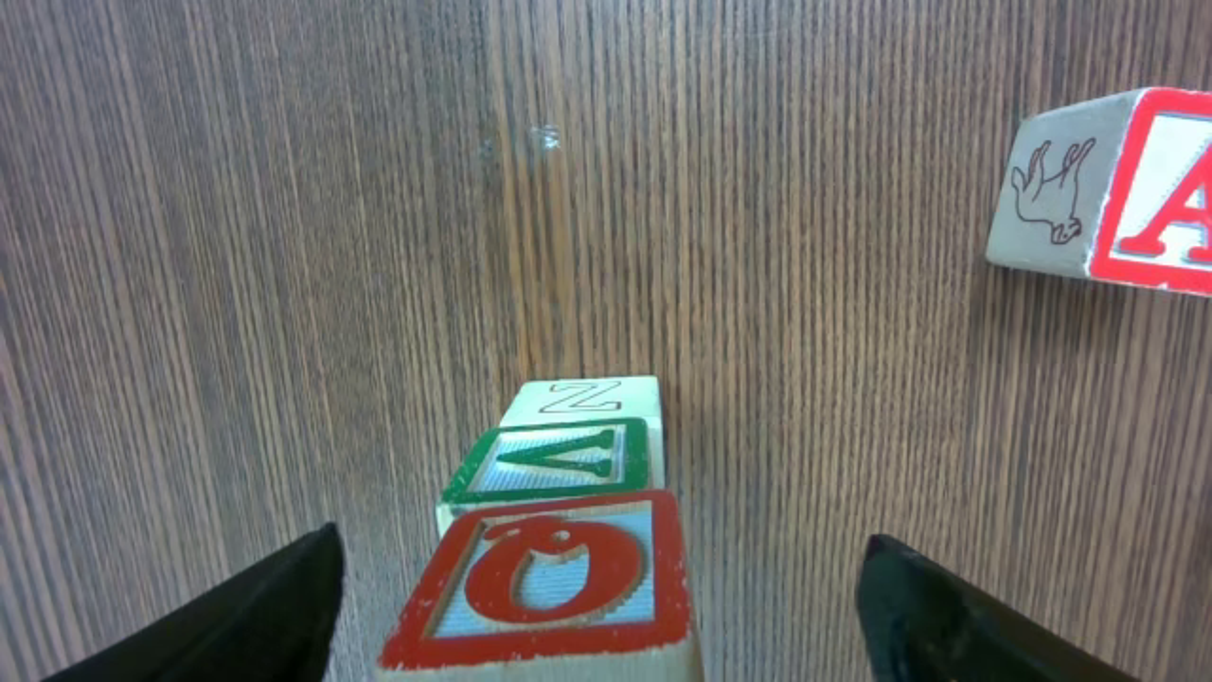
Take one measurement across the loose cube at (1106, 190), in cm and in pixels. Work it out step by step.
Physical size ≈ 3.0 cm
Endpoints: (1098, 278), (1115, 95)
Size in the image = √((1115 − 1098)² + (278 − 95)²) = 184 px
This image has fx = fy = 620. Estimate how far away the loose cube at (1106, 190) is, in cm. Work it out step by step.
Distance = focal length × physical size / size in the image = 620 × 3.0 / 184 = 10.1 cm
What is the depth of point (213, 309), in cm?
14.4
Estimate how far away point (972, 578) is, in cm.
14.7
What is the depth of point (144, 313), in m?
0.145
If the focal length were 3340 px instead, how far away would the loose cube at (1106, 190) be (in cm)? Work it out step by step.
Distance = focal length × physical size / size in the image = 3340 × 3.0 / 184 = 54.5 cm
